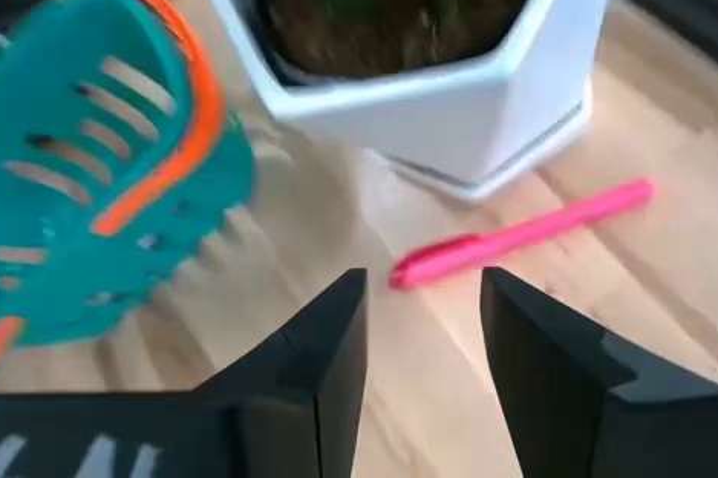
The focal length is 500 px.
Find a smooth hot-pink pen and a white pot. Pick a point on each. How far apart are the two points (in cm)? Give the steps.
Smooth hot-pink pen: pixel (467, 250), depth ~ 25.6 cm
White pot: pixel (476, 117), depth ~ 16.2 cm
Gap across the image ~ 5.4 cm
Depth gap = 25.6 - 16.2 = 9.4 cm
Distance = sqrt(gap across the image**2 + depth gap**2) = sqrt(5.4**2 + 9.4**2) = 10.8 cm
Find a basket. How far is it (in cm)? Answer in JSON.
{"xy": [86, 172], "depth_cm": 38.6}
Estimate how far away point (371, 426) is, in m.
0.263
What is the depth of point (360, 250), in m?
0.290
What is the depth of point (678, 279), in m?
0.222
